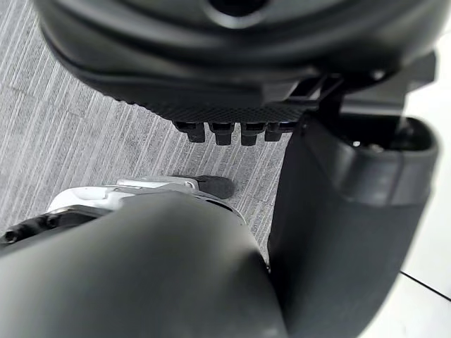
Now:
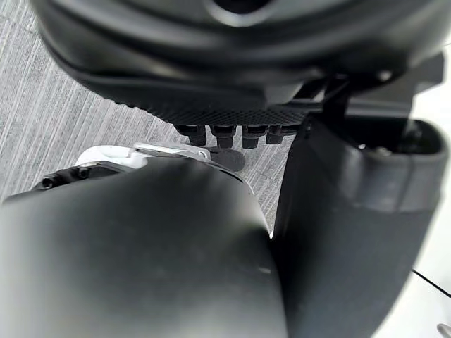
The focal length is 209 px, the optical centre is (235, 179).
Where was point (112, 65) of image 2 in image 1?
on the gripper
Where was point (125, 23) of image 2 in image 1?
moved
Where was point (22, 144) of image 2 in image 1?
[8, 195]
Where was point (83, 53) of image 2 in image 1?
on the gripper
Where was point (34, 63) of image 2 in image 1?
[18, 117]
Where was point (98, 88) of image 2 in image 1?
on the gripper
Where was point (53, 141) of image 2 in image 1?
[39, 190]
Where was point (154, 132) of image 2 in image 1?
[140, 168]
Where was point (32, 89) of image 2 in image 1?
[17, 141]
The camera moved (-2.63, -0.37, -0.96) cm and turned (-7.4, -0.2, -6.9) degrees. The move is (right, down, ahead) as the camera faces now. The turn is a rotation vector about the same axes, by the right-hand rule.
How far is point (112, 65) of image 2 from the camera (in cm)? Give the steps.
In image 1: it moves with the camera, so can't triangulate
Depth by eye ≈ 5.0 cm
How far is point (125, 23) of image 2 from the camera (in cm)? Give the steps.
In image 1: it moved, so can't triangulate
Depth by eye ≈ 4.2 cm
